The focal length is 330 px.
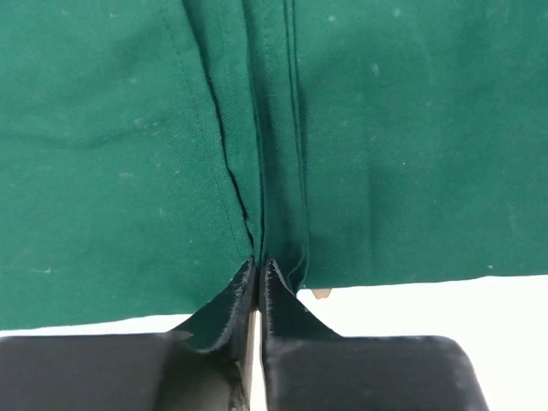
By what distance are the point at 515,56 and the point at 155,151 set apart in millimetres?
135

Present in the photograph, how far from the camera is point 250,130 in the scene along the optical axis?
0.119 metres

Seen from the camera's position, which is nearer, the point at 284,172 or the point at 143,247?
the point at 284,172

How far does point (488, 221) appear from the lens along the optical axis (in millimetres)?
140

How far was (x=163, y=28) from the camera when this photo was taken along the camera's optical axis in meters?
0.110

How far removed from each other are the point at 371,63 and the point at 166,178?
8.7 cm

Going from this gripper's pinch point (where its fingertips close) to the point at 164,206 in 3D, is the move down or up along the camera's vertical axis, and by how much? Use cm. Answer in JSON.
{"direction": "up", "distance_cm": 2.5}

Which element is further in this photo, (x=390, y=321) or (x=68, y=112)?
(x=390, y=321)

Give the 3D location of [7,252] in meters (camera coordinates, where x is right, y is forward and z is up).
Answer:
(-0.127, 0.154, -0.020)

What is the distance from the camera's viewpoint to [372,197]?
0.134 m

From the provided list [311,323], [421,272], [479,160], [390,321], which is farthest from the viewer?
[390,321]

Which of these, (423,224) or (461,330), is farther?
(461,330)

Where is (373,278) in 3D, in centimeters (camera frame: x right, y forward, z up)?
(4.3, 15.1, -3.2)

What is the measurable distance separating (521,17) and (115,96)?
144mm

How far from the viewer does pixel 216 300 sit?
3.80 inches

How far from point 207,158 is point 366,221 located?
0.068 meters

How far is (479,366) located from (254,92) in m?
0.178

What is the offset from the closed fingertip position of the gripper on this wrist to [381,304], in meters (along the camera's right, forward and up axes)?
(0.060, 0.022, -0.025)

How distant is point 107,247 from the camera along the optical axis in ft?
0.489

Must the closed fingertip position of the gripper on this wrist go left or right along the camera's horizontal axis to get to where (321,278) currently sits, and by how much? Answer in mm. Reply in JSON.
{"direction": "right", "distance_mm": 27}

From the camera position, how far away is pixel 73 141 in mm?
133

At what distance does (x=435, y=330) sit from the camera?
17.1 centimetres

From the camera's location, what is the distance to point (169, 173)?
131 mm

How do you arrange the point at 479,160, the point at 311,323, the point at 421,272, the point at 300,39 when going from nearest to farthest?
the point at 311,323
the point at 300,39
the point at 479,160
the point at 421,272

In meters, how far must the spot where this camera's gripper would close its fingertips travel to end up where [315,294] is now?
0.041

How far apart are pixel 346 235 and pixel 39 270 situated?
0.144m

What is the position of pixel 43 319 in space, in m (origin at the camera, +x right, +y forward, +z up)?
(-0.121, 0.169, -0.057)
